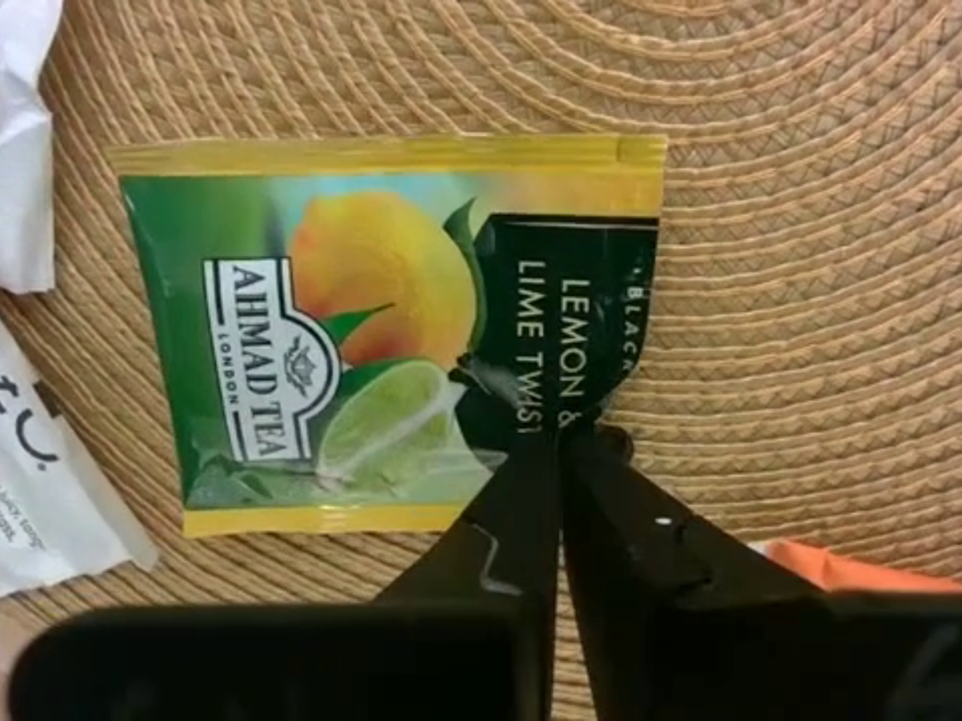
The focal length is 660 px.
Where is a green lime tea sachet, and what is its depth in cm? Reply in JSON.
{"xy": [397, 281], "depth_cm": 10.1}
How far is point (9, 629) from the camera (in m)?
0.136
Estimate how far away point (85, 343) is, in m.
0.117
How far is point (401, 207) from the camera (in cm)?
9.8
